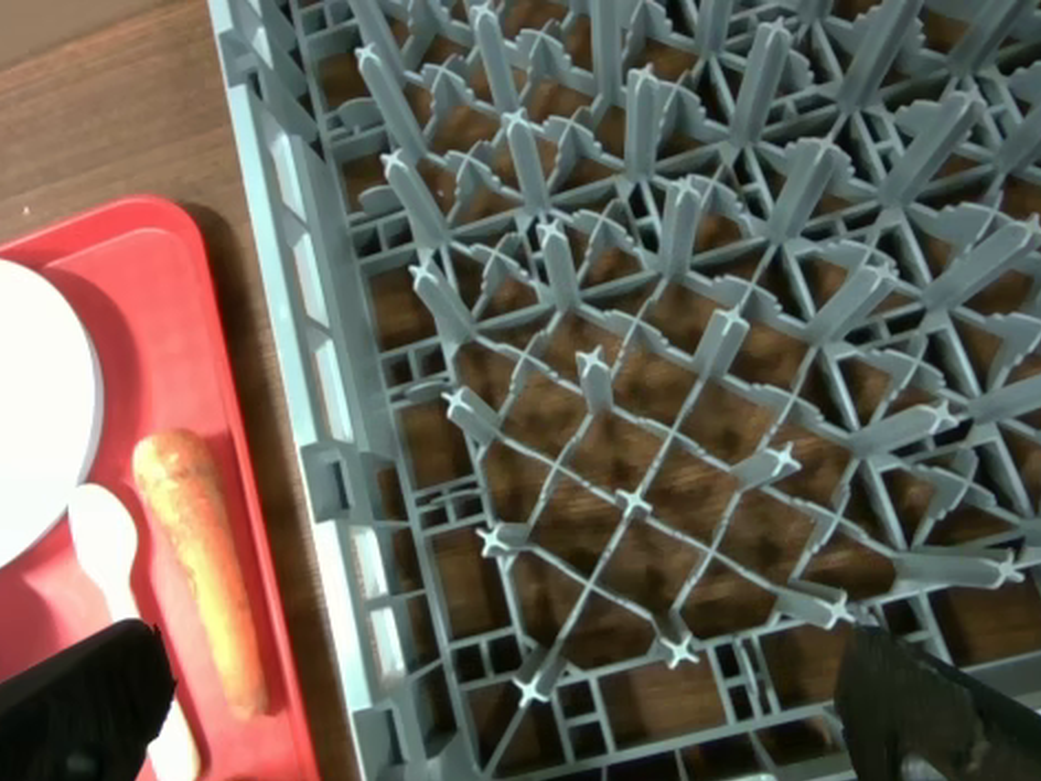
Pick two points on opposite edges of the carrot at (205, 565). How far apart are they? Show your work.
Real size ≈ 14.0 cm
Edge pixels: (162, 433), (255, 714)
Size in pixels = √((255 - 162)² + (714 - 433)²) = 296 px
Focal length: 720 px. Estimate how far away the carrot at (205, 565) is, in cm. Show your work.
Distance = focal length × real size / size in pixels = 720 × 14.0 / 296 = 34.1 cm
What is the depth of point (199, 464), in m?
0.348
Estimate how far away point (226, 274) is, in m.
0.399
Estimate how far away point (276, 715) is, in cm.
34.4
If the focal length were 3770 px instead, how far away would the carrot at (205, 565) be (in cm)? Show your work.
Distance = focal length × real size / size in pixels = 3770 × 14.0 / 296 = 178.3 cm
